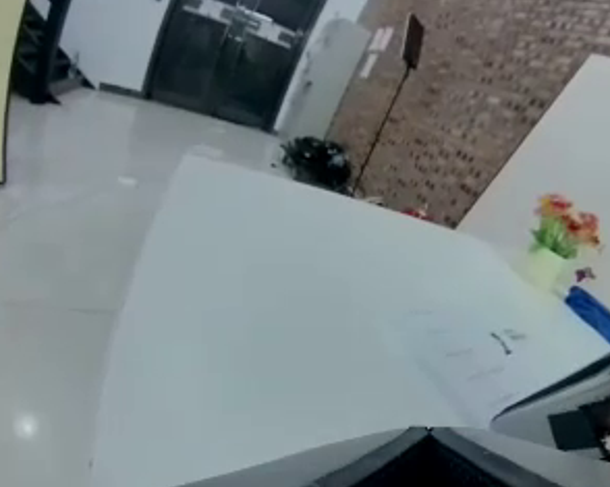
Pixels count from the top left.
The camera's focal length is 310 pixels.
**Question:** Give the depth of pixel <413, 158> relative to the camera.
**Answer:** 2.424 metres

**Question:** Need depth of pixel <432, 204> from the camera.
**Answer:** 2.118 metres

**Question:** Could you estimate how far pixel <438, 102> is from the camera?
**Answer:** 2.248 metres

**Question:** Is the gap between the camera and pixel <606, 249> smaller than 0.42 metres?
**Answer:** no

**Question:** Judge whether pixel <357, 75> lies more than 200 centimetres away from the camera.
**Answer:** yes

